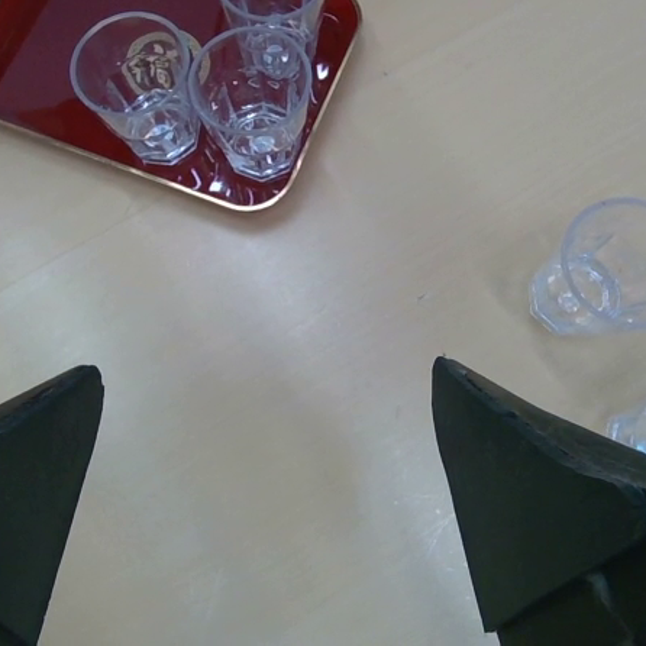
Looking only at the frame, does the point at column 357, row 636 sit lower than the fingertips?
yes
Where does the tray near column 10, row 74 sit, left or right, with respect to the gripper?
left
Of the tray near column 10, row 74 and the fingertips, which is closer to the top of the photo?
the tray near column 10, row 74
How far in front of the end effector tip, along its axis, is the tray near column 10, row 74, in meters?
0.284 meters
